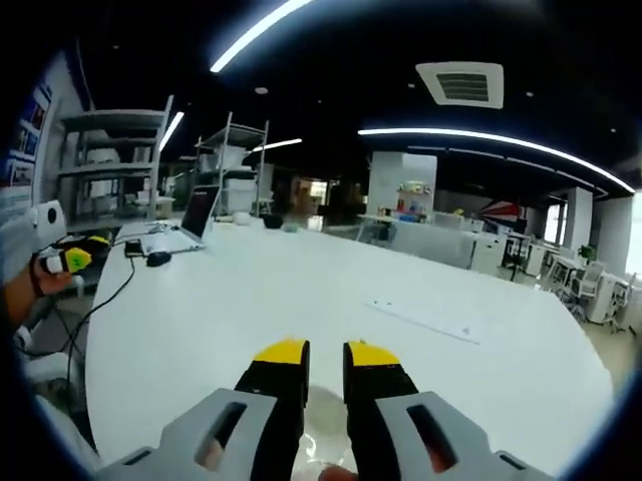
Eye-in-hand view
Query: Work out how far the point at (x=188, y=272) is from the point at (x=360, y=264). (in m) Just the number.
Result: 0.585
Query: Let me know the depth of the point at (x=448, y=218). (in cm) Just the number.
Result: 249.6
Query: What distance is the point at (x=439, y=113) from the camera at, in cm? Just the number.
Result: 255.6
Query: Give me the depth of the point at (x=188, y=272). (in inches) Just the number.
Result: 20.4
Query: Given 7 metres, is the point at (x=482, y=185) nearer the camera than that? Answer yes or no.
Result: Yes.
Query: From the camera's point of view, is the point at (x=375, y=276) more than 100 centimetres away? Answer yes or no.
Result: No.
